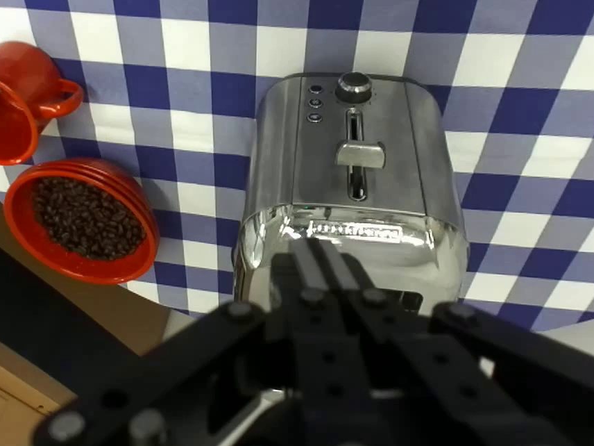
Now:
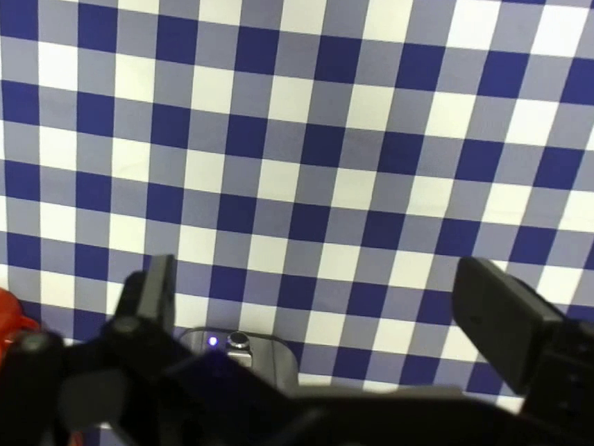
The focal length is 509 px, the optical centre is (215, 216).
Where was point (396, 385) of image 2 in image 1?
[588, 142]
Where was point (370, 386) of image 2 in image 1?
[545, 146]
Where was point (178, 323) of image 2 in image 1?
[262, 71]
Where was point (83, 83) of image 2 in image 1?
out of view
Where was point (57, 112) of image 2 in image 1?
out of view
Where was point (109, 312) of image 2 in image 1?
[170, 66]
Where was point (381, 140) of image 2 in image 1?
out of view
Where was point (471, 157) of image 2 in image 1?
out of view
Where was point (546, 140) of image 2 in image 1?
out of view
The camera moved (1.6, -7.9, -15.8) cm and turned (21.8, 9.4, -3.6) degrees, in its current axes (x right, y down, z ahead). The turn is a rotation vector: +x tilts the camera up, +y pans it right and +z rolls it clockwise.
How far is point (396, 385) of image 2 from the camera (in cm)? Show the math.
In image 1: (588, 142)
Lens distortion: small
Corrected for the turn = (588, 142) rotated by (-21.8, -9.4, 3.6) degrees = (477, 356)
Disparity in x = 477 - 396 = 81 px
Pixels from centre = 477 - 215 = 262 px
Depth = (focal length * move right - pixels from centre * move ahead) / disparity = (509 * 1.6 - 262 * (-15.8)) / 81 = (814.4 - (-4139.6)) / 81 = 4954 / 81 = 61.2 cm
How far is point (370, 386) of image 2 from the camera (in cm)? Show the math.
In image 1: (545, 146)
Lens distortion: small
Corrected for the turn = (545, 146) rotated by (-21.8, -9.4, 3.6) degrees = (441, 358)
Disparity in x = 441 - 370 = 71 px
Pixels from centre = 441 - 215 = 226 px
Depth = (focal length * move right - pixels from centre * move ahead) / disparity = (509 * 1.6 - 226 * (-15.8)) / 71 = (814.4 - (-3570.8)) / 71 = 4385.2 / 71 = 61.8 cm
